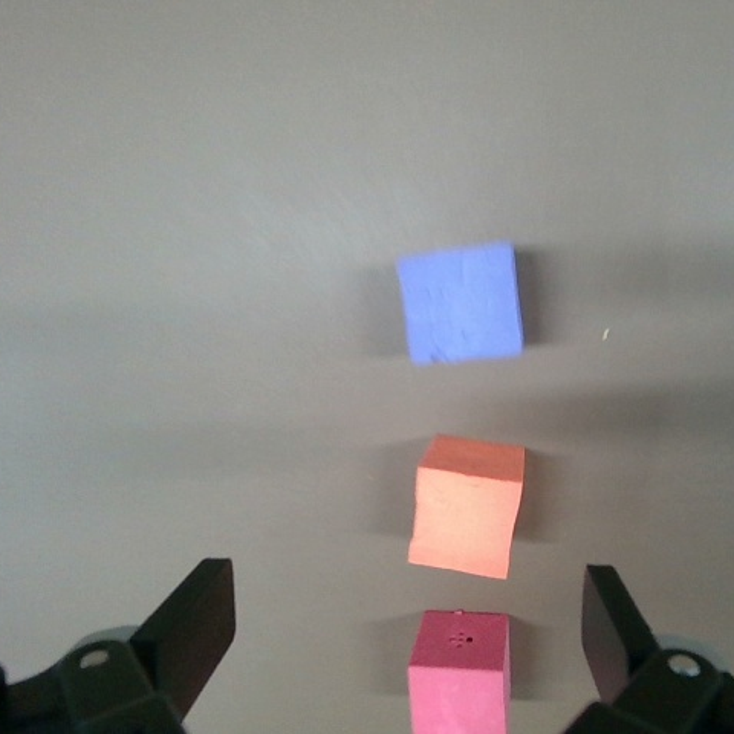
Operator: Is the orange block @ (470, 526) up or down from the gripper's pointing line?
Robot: down
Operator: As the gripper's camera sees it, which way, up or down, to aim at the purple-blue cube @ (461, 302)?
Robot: up
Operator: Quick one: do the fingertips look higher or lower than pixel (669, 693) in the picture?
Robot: higher
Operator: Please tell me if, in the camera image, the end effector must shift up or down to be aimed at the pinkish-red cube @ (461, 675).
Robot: down
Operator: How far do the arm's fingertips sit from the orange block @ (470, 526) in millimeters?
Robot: 183 mm
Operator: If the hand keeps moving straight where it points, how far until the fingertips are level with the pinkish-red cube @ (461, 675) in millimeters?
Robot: 186 mm
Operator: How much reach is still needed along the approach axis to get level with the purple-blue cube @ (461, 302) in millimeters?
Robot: 160 mm
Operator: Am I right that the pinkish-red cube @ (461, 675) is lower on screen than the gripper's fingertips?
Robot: yes
